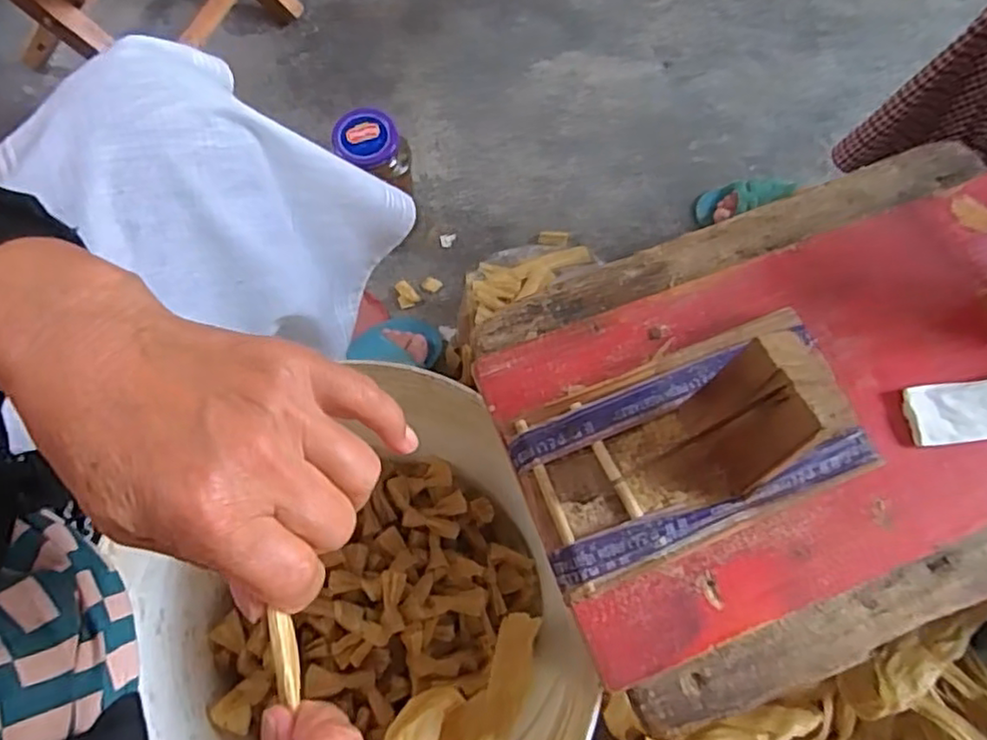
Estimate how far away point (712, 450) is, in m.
0.248
